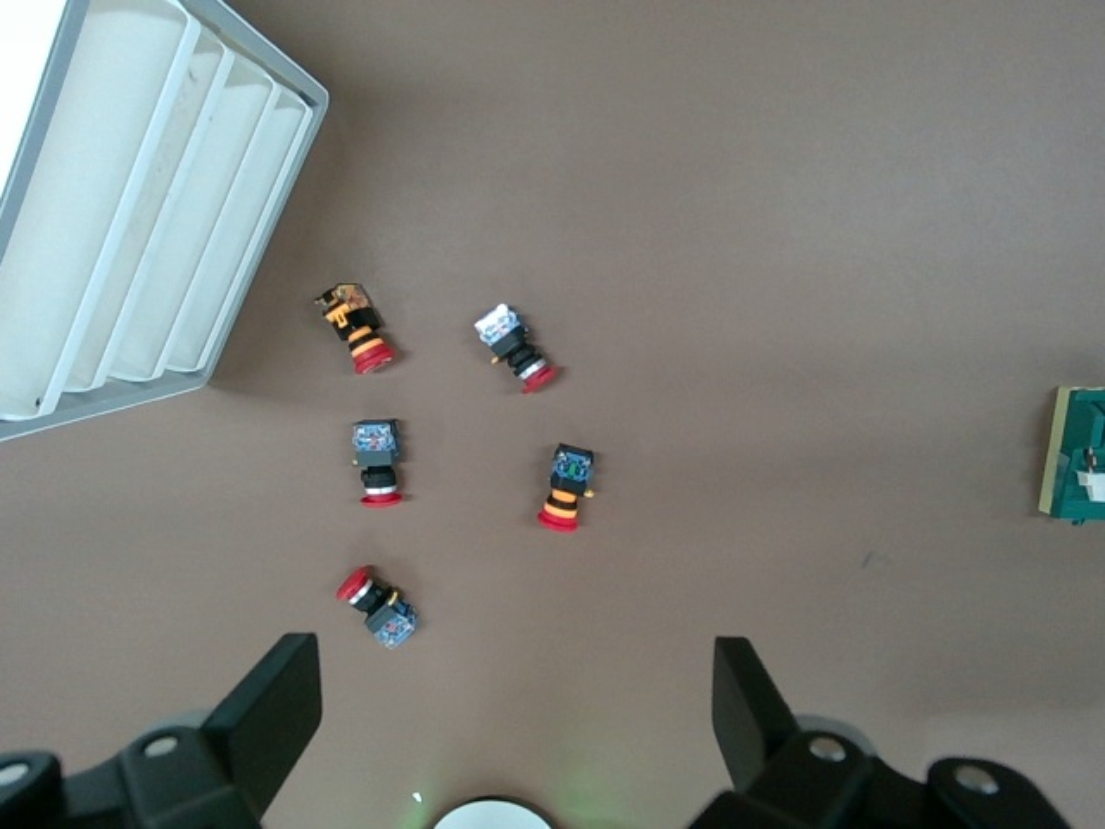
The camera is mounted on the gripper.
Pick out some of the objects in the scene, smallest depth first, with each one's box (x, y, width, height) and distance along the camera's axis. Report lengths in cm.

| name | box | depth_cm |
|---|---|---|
| white plastic tray | [66, 33, 167, 359] | 41.8 |
| white plastic tray | [110, 59, 170, 323] | 47.3 |
| white plastic tray | [166, 92, 143, 279] | 54.6 |
| small toy robot | [475, 304, 83, 90] | 57.9 |
| small toy robot | [314, 283, 81, 92] | 58.2 |
| small toy robot | [537, 444, 57, 88] | 60.1 |
| small toy robot | [352, 420, 50, 88] | 60.3 |
| small toy robot | [337, 566, 81, 83] | 64.5 |

